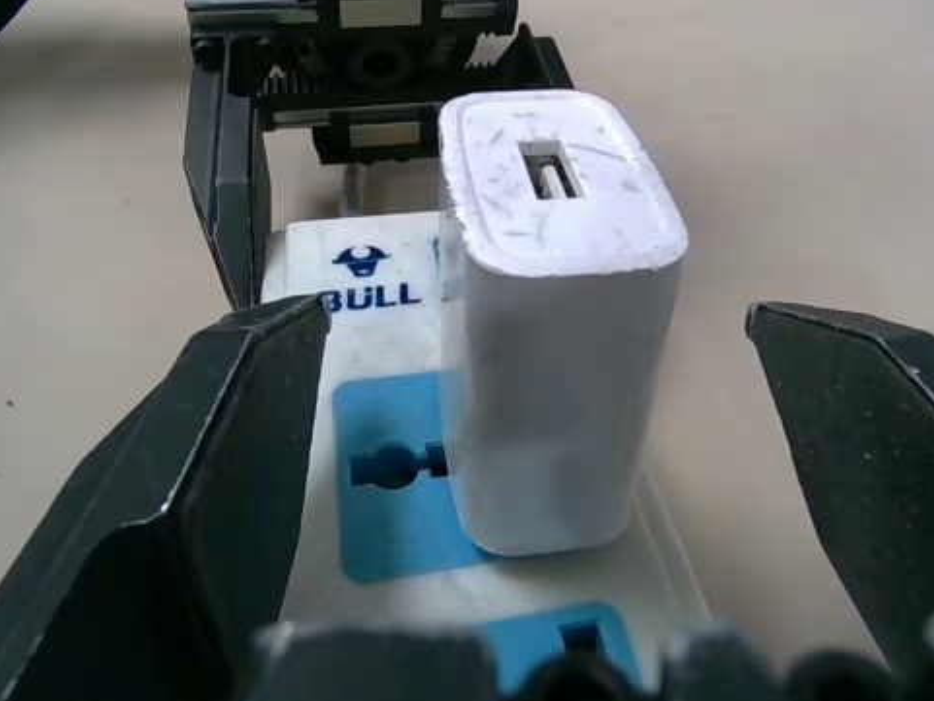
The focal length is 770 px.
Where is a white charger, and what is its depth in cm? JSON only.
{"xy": [562, 230], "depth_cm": 8.1}
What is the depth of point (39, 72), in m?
0.27
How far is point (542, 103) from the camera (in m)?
0.10
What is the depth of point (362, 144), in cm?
20.2
